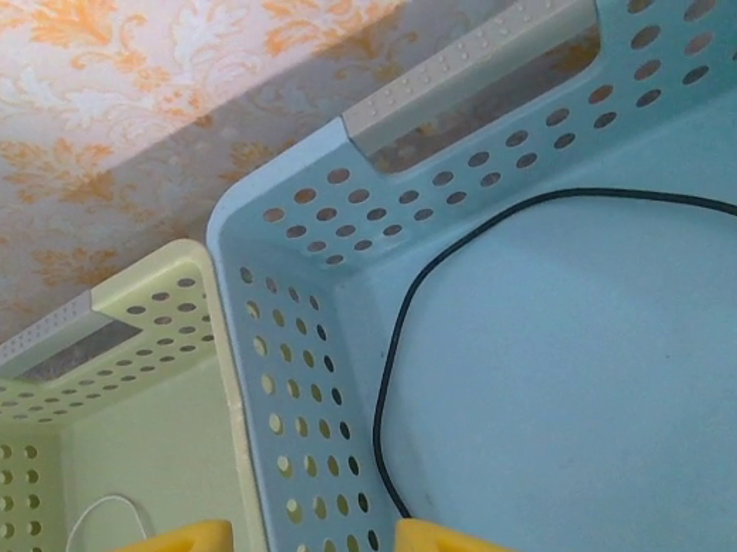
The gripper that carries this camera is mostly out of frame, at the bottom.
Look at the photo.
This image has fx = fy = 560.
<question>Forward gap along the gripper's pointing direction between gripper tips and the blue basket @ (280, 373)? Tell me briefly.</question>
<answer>11.2 cm or so.</answer>
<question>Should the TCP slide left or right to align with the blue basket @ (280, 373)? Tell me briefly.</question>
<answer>Looks like left.</answer>
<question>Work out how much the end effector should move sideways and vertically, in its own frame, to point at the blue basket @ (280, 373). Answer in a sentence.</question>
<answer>The gripper should go 1.2 cm to the left and 3.0 cm down.</answer>
